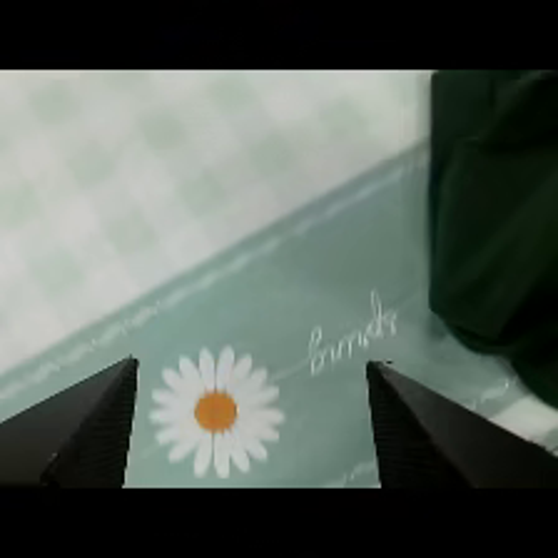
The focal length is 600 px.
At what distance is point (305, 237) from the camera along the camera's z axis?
56.5 centimetres

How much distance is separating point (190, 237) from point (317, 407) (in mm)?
196

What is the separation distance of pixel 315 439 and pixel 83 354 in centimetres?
22.4

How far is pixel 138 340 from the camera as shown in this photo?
54.8cm

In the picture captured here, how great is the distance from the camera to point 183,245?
22.08 inches

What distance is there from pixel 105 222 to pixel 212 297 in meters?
0.123

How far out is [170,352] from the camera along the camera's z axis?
547mm

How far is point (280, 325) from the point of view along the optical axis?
55.3cm

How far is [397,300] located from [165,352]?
0.220 m

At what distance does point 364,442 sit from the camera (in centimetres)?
54.2

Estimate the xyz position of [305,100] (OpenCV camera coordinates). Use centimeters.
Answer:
(4.4, -18.3, 58.4)

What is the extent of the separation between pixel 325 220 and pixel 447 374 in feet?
0.600

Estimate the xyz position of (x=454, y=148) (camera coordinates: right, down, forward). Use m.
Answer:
(0.187, -0.135, 0.577)

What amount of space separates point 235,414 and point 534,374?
10.95 inches

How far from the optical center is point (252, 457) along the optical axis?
0.538 meters

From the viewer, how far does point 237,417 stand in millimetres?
542

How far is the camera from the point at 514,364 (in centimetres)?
55.5

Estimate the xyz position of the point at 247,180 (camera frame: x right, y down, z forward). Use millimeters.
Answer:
(-12, -103, 571)
